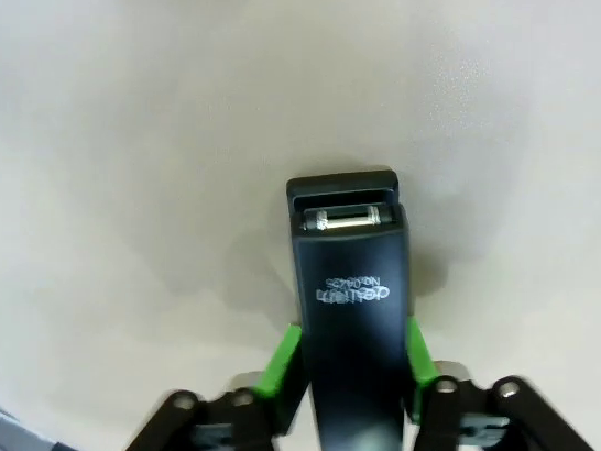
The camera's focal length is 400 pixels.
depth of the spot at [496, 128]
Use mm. It's about 113 mm away.
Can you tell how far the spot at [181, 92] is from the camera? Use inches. 4.5 in.
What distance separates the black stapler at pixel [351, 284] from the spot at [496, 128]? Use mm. Looks like 69 mm.
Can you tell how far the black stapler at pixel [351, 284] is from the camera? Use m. About 0.098 m from the camera.
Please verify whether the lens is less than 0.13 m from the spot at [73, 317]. No.
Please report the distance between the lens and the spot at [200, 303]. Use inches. 6.2 in, roughly.
